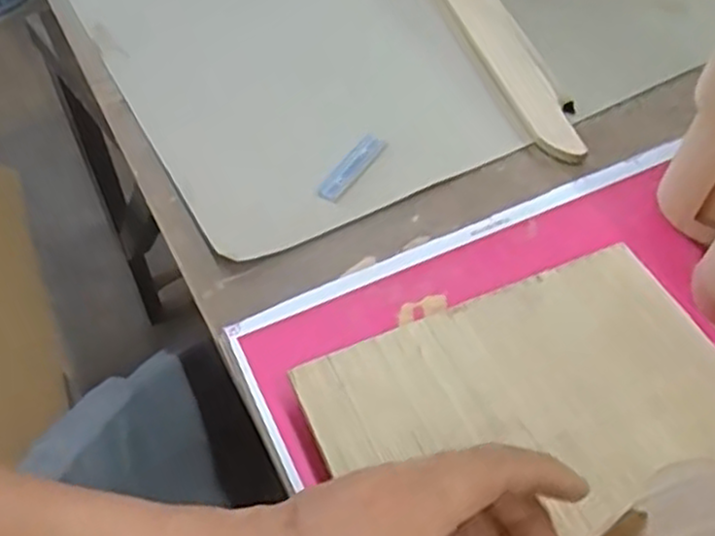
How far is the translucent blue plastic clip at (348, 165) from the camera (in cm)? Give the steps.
Edges: (378, 139), (322, 198)
True size: about 6.7 cm
Size in the image = sqrt((378 - 322)^2 + (198 - 139)^2) = 81 px
Focal length: about 730 px
Distance from the camera = focal length * true size / size in the image = 730 * 6.7 / 81 = 60.4 cm
